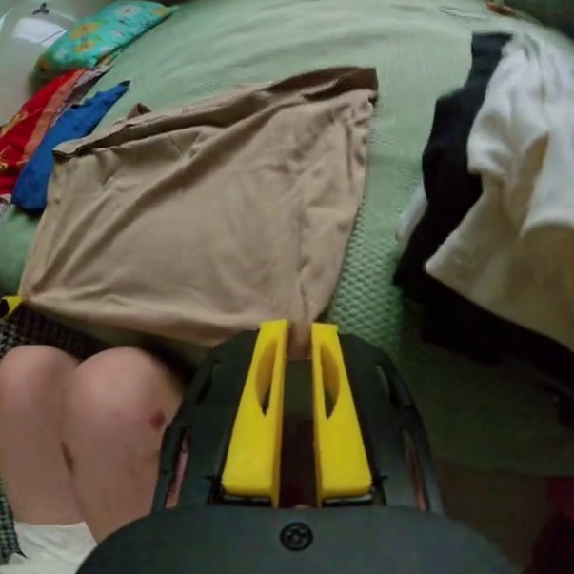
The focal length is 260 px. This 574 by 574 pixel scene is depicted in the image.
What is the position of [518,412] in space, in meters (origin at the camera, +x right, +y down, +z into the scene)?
(0.233, 0.116, 0.181)

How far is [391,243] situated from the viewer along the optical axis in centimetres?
24.0

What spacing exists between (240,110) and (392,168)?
0.795ft

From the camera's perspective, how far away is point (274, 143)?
31.0cm

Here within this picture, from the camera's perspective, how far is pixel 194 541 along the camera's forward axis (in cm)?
3.6

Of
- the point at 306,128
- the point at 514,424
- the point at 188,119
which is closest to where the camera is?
the point at 514,424

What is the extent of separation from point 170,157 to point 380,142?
0.942 feet

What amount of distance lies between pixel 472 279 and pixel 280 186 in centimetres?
21.9

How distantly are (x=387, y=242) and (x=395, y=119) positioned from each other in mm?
186

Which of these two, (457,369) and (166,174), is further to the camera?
(166,174)

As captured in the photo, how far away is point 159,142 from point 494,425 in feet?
1.866

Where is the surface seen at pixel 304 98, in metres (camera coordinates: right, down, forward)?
(0.019, -0.270, 0.332)

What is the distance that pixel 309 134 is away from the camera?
0.999ft

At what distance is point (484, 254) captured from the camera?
120 mm

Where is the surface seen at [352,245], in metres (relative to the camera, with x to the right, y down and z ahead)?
(0.062, -0.041, 0.248)

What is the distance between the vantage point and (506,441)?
0.593 ft

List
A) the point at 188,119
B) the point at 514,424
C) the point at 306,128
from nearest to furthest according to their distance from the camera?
the point at 514,424, the point at 306,128, the point at 188,119

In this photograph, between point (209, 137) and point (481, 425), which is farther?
point (209, 137)

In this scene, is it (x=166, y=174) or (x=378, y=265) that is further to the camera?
(x=166, y=174)

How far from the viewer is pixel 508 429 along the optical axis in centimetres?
18.2

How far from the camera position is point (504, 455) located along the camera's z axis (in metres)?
0.179

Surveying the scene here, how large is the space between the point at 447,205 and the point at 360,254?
102mm

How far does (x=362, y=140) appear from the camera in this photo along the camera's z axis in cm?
28.5
